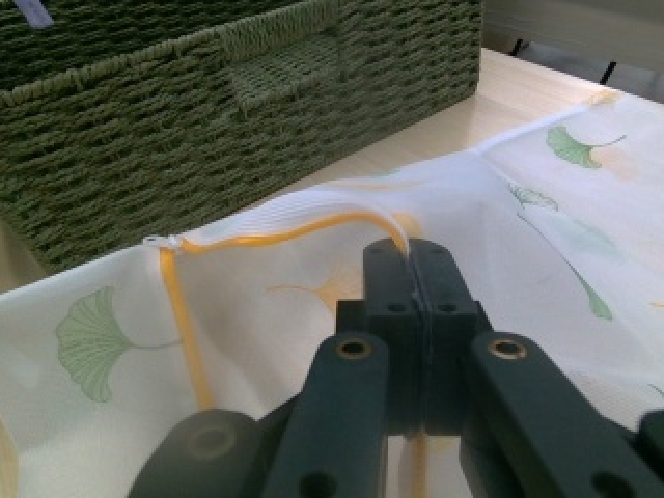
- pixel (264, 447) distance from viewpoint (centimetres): 6
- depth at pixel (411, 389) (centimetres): 8
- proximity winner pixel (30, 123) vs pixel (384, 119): pixel (30, 123)
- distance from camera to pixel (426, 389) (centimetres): 8
